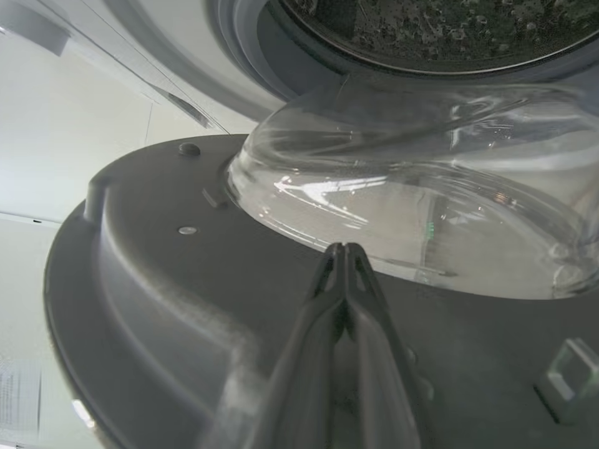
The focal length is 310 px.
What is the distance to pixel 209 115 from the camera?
1.399ft

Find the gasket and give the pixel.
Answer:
(234, 37)

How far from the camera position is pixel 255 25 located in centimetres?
22.6

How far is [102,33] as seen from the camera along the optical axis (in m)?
0.258

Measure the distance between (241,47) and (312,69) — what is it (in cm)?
11.8

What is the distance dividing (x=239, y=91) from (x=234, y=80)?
0.099ft

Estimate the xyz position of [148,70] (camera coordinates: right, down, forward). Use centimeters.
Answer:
(-14.3, -14.6, 31.4)

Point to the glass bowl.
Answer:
(427, 206)

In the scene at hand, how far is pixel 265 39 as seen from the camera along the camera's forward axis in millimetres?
261

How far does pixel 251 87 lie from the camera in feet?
1.128

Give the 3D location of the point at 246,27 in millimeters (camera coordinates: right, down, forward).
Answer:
(-36, -138, 228)

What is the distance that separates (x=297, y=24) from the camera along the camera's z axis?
0.325 m

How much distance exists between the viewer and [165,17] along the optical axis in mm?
234

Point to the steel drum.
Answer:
[452, 24]

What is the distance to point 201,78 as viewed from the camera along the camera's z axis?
0.332m

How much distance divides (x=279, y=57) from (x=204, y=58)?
0.066 meters
